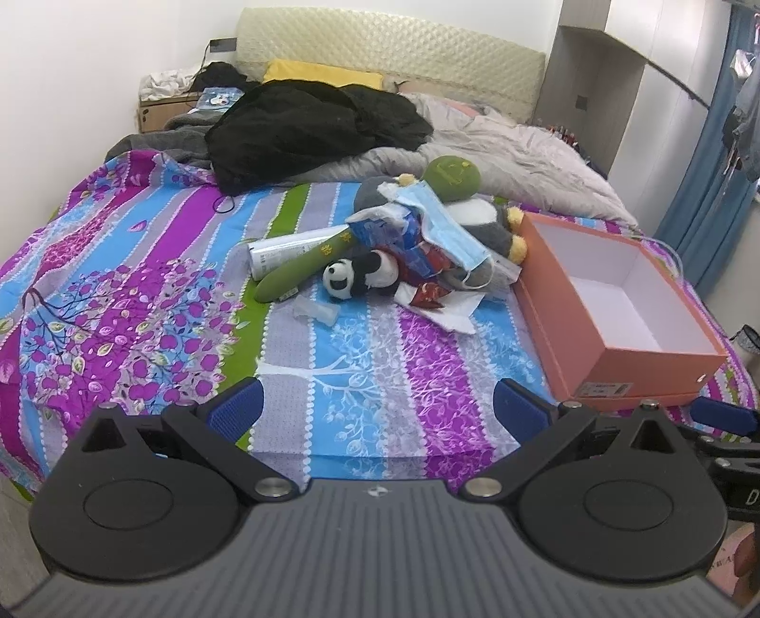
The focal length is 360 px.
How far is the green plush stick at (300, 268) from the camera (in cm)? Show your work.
Real span ≈ 17.5 cm
Opposite edges: (253, 297), (354, 236)
Span in pixels = √((354 - 253)² + (297 - 236)²) = 118 px
Depth = focal length × real span / span in pixels = 360 × 17.5 / 118 = 53.4 cm
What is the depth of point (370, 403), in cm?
37.9
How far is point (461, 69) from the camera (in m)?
1.719
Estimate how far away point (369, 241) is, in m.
0.522
